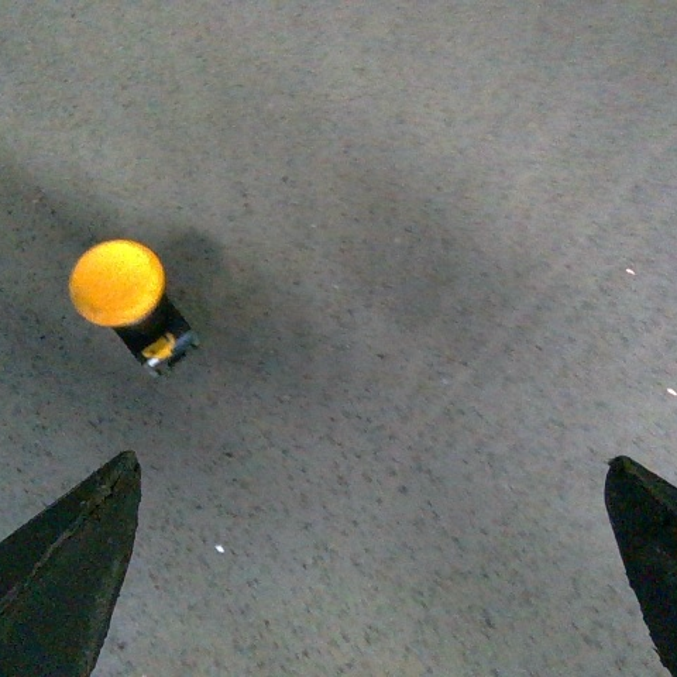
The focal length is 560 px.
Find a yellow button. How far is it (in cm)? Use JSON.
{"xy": [119, 275], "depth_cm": 22.1}
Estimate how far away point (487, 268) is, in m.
0.308
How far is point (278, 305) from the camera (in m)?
0.298
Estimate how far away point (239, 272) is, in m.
0.304
